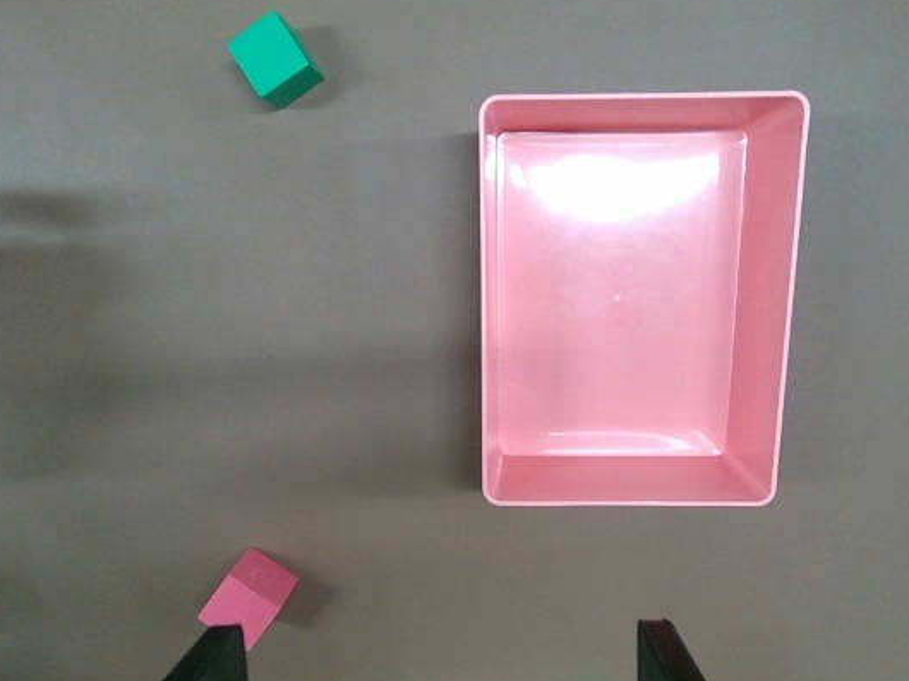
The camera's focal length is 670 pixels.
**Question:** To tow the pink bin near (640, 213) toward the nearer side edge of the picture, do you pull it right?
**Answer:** yes

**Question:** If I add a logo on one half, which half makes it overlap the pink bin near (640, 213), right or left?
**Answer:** right

